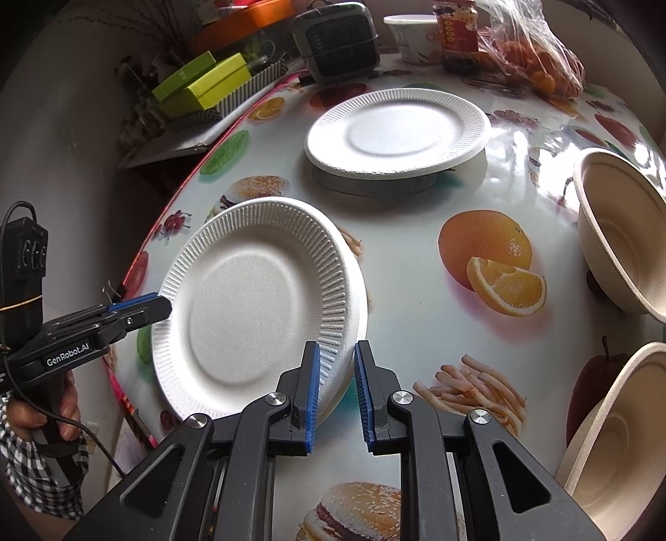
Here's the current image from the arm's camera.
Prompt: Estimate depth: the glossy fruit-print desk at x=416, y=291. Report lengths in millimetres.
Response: 145 mm

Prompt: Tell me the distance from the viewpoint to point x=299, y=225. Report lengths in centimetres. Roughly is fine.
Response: 16 cm

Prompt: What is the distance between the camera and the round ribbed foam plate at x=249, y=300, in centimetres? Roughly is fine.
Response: 17 cm

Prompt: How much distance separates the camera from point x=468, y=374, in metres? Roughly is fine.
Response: 0.12 m

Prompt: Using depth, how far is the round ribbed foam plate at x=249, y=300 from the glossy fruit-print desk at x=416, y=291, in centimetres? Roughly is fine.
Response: 11 cm

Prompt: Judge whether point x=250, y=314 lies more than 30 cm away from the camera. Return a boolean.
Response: false

